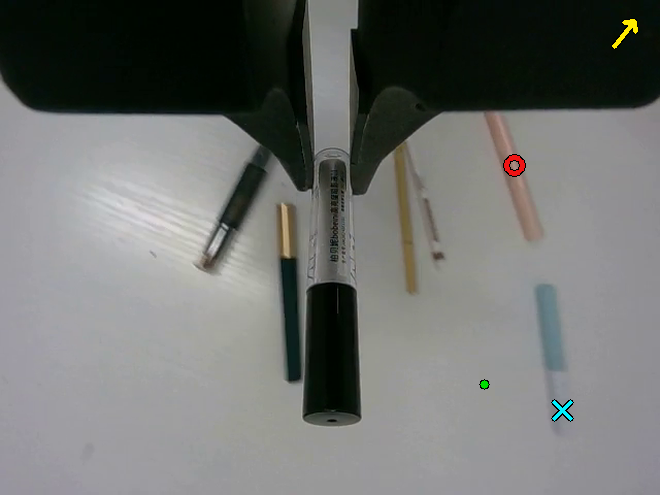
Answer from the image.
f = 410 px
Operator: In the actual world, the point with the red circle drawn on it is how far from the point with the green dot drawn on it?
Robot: 18.0 cm
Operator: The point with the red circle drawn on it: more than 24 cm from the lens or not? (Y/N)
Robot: Y
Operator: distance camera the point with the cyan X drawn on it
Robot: 33.4 cm
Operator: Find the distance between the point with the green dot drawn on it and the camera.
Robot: 32.5 cm
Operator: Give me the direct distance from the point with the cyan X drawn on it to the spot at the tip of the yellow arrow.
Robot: 38.5 cm
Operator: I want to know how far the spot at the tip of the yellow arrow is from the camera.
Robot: 3.0 cm
